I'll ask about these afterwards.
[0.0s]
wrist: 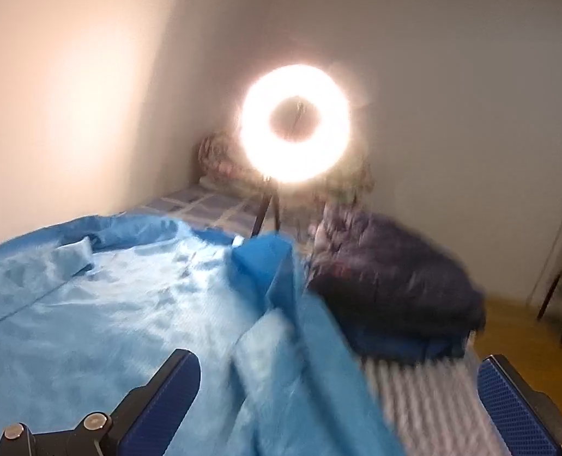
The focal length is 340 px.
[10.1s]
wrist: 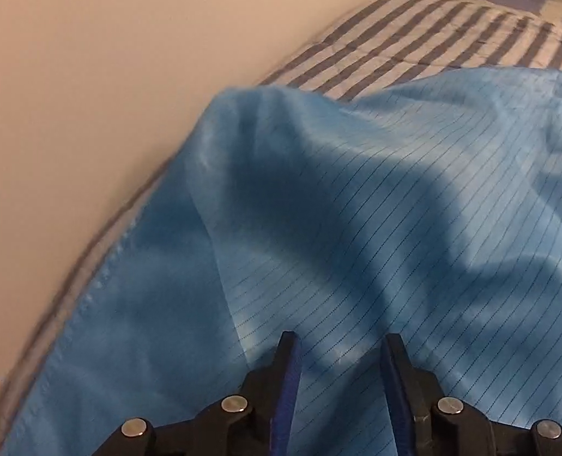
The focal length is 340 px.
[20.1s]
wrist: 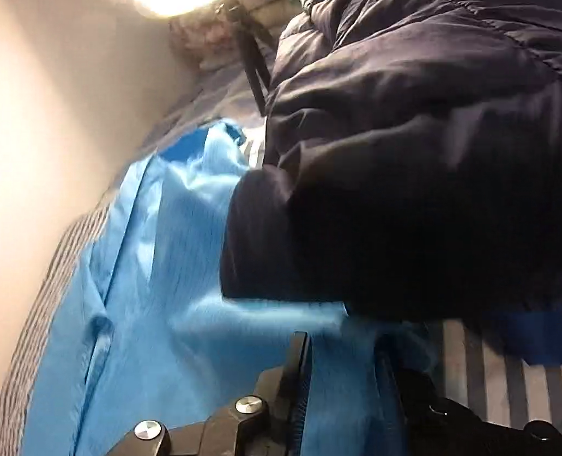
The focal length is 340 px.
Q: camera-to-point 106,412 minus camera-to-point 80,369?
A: -4.8cm
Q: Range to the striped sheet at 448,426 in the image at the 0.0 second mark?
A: 36.8cm
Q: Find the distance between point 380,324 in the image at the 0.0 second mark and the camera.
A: 51.2cm
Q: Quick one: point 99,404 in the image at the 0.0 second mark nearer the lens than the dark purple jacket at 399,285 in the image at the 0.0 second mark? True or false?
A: true
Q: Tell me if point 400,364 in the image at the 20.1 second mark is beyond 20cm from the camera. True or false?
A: false
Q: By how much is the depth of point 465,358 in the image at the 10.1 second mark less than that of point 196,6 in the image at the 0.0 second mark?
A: 98.3cm
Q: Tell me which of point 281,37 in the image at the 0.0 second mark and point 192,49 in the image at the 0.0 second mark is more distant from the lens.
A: point 281,37 in the image at the 0.0 second mark
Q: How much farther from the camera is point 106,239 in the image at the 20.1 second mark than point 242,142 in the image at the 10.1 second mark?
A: 26.5cm
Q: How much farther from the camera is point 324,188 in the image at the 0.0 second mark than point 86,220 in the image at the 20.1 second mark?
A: 92.9cm
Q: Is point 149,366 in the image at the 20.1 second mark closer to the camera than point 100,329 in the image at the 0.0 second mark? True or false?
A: true
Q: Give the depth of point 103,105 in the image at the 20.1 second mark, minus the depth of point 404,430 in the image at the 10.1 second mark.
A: 72.8cm
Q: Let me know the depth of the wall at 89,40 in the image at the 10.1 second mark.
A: 15.6cm
